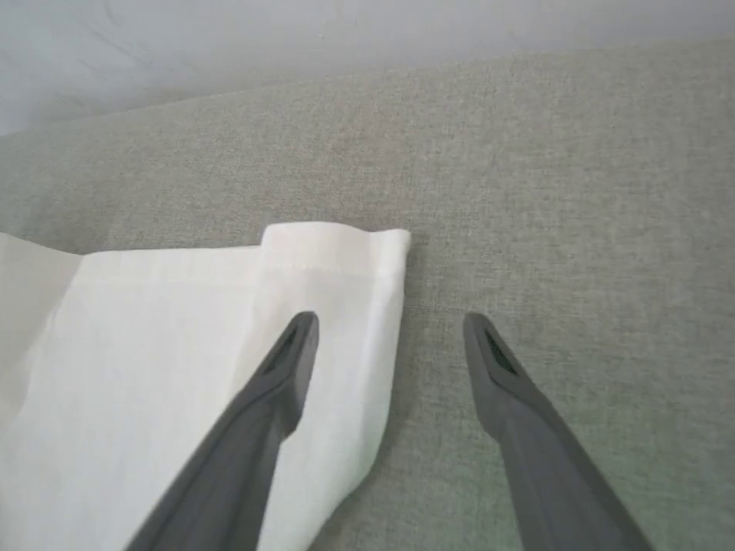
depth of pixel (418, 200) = 171 millimetres
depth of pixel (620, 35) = 263 millimetres
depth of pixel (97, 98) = 427 millimetres
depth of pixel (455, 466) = 128 millimetres
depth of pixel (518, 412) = 76 millimetres
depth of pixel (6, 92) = 435 millimetres
